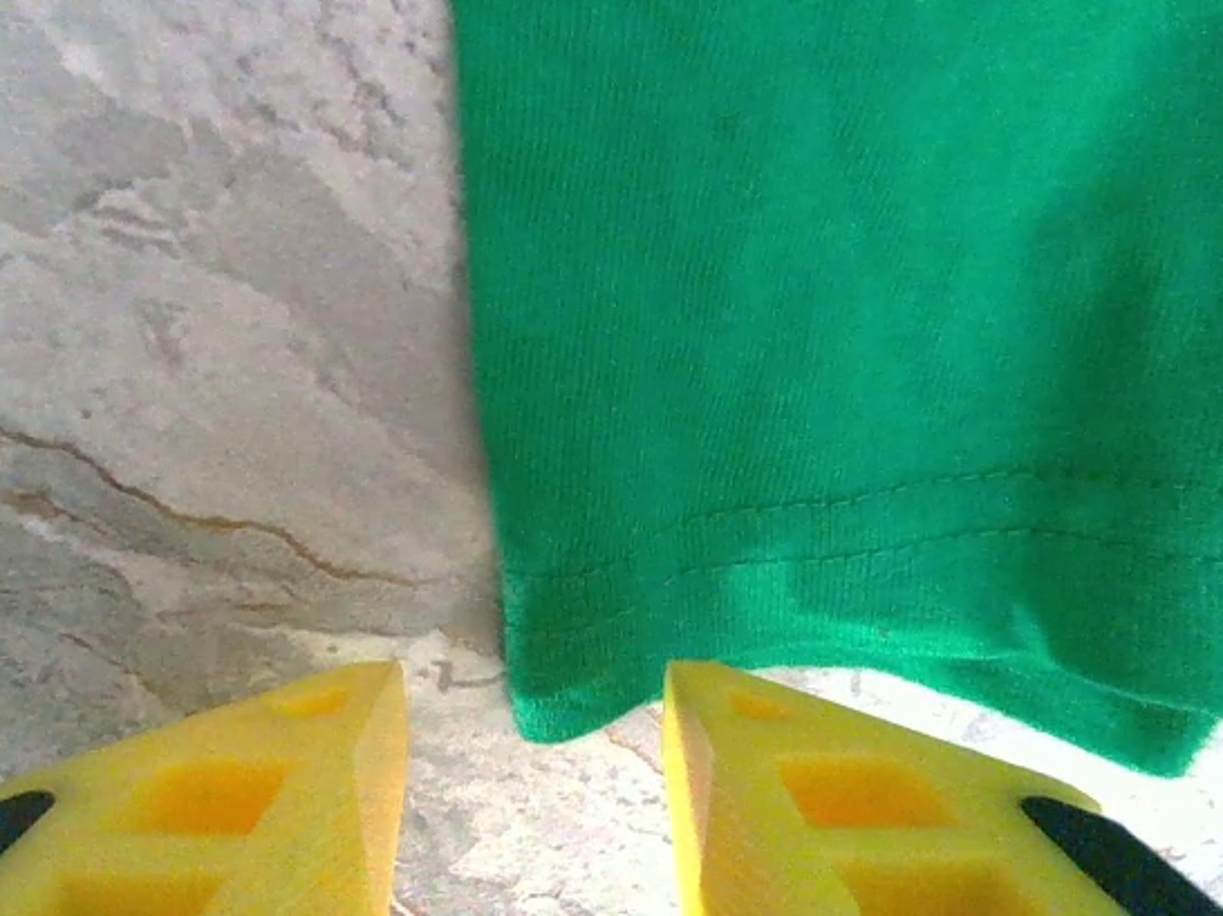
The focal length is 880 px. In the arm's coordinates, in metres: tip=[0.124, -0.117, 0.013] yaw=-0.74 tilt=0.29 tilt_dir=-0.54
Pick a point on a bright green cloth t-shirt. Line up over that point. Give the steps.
Bright green cloth t-shirt: pixel (803, 245)
Going straight down, the gripper lands at: (532, 707)
Offset right in the image: about 0.026 m
Offset up in the image: about 0.048 m
Image right, in the arm's axes = (cos(yaw), sin(yaw)) = (cos(-0.74), sin(-0.74)) = (0.738, -0.674)
Image up, in the arm's axes = (-sin(yaw), cos(yaw)) = (0.674, 0.738)
Move = offset right * image right + offset up * image up = 0.026 * (0.738, -0.674) + 0.048 * (0.674, 0.738) = (0.052, 0.018) m
New position = tip + move = (0.124, -0.117) + (0.052, 0.018) = (0.176, -0.099) m
Distance to move = sqrt(0.052^2 + 0.018^2) = 0.055 m
Lined up to begin with (within 0.02 m)? 0.055 >= 0.02, so no
